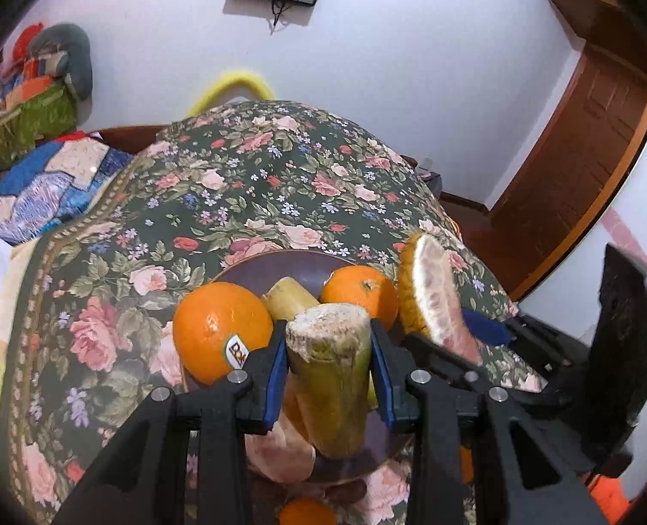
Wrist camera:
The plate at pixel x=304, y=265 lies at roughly 9.2 inches from the camera.
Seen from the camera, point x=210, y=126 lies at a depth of 17.7 inches.
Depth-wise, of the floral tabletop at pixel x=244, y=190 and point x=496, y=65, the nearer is the floral tabletop at pixel x=244, y=190.
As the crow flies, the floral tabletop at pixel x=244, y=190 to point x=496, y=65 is 71.2 inches.
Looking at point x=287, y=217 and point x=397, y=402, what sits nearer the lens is point x=397, y=402.
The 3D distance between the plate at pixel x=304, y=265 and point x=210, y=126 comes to 16.3 inches.
